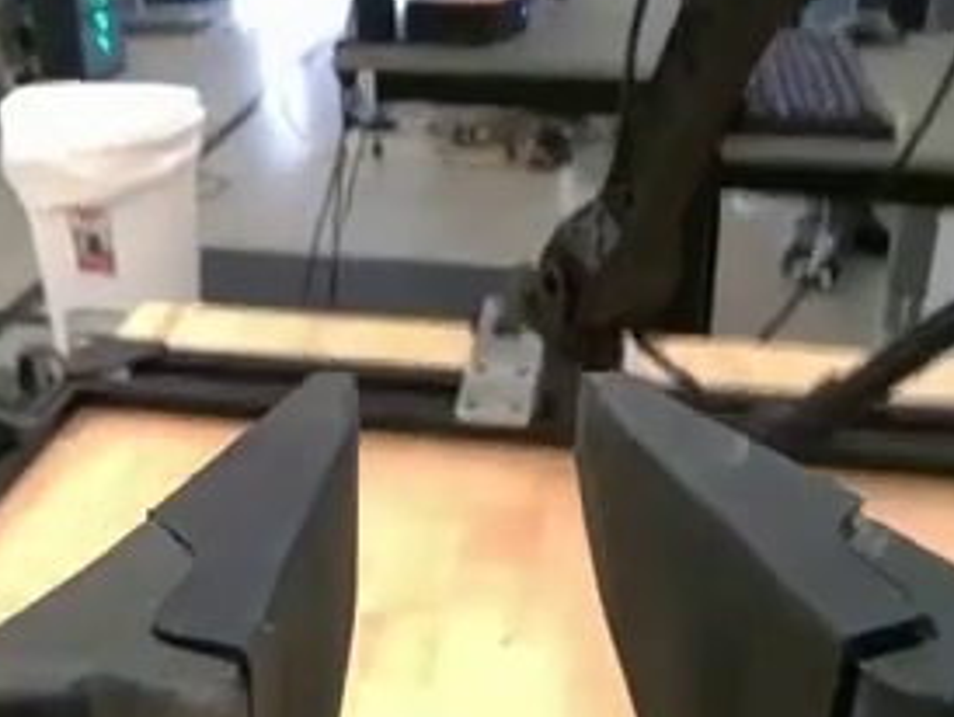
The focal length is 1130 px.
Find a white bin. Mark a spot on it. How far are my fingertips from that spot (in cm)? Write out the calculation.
Where the fingertips would meet: at (473, 446), depth ~ 11.0 cm
White bin: at (106, 134), depth ~ 261.1 cm
Ahead = object depth - fingertip depth = 261.1 - 11.0 = 250.1 cm
Right of the fingertips ~ -61.6 cm
Down from the fingertips ~ -28.5 cm
Total distance = sqrt(ahead**2 + right**2 + down**2) = sqrt(250.1**2 + (-61.6)**2 + (-28.5)**2) = 259.1 cm
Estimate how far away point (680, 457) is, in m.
0.08
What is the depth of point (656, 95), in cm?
62.5
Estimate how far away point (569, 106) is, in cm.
124.1
